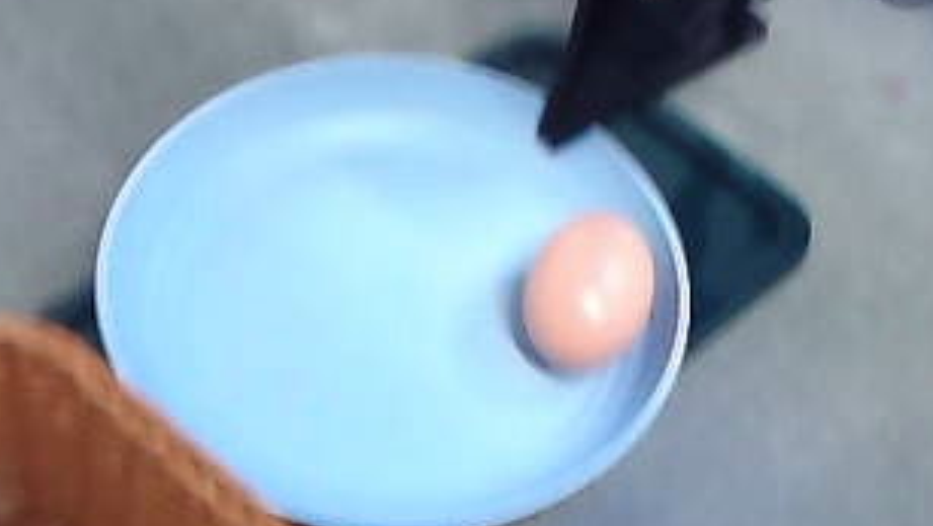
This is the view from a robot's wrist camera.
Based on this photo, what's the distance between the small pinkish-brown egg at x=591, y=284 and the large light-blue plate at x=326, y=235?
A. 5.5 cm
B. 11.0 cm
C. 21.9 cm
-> B. 11.0 cm
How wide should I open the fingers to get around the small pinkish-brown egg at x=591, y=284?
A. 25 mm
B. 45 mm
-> B. 45 mm
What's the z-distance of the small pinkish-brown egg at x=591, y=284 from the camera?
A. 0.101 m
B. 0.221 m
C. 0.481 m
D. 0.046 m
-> C. 0.481 m
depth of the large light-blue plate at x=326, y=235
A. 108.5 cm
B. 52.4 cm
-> B. 52.4 cm
